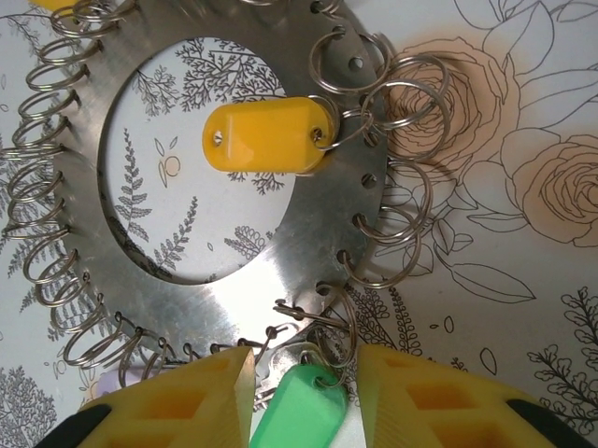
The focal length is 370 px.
How broad is the yellow tag near column 266, row 135 in metres?
0.024 m

From the silver key near column 277, row 367, how far is the green tag near column 299, row 411 in metres?
0.015 m

